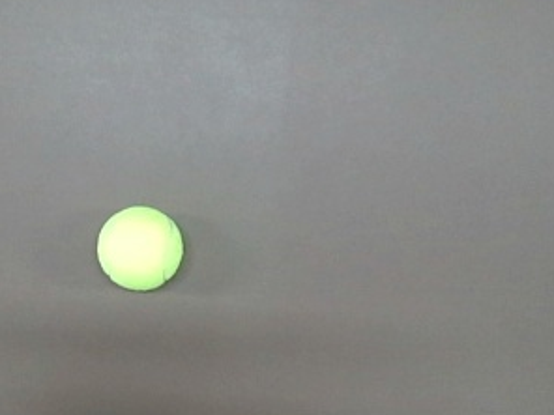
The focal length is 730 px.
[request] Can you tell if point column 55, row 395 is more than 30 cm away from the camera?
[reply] yes
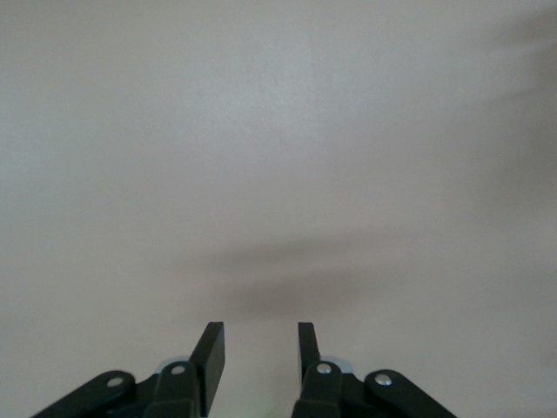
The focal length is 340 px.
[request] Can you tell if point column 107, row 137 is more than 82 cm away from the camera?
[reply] no
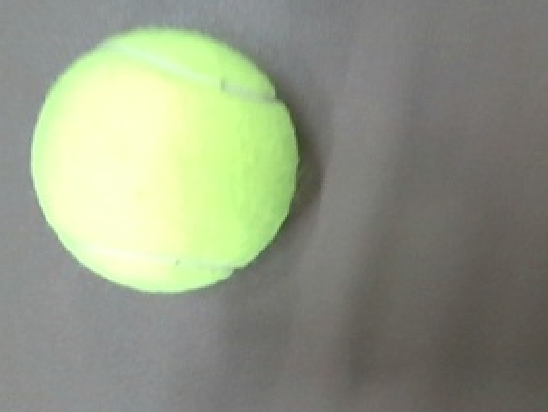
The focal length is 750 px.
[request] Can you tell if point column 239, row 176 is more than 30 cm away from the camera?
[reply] no
